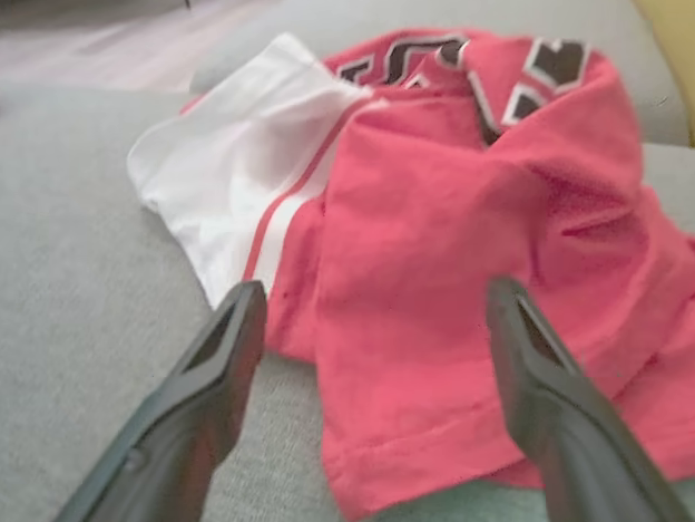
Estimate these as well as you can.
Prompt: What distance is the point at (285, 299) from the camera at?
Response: About 195 millimetres from the camera.

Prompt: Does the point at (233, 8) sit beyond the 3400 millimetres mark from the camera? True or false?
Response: false

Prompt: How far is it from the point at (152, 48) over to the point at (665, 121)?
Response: Approximately 1679 millimetres.

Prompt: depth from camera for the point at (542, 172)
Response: The depth is 179 millimetres.

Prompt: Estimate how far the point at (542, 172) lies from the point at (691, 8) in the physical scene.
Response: Best guess: 625 millimetres.

